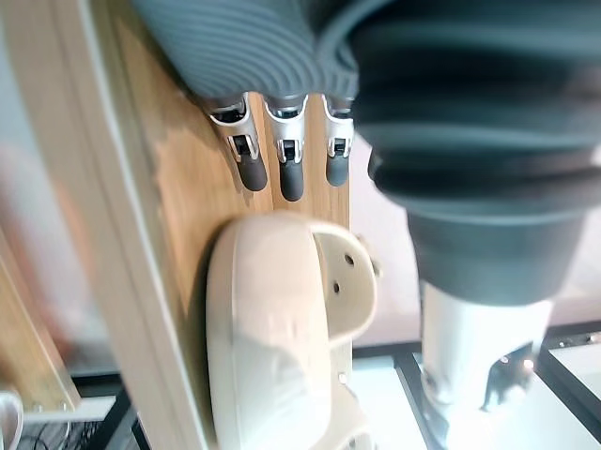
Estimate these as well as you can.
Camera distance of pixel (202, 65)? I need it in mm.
66 millimeters.

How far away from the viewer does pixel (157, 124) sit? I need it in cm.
Roughly 6.6 centimeters from the viewpoint.

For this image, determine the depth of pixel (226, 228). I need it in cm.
9.6 centimeters or so.

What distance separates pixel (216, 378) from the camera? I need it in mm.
The camera is 75 millimeters from pixel (216, 378).

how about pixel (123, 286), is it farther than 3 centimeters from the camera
yes

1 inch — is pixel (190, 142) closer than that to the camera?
no

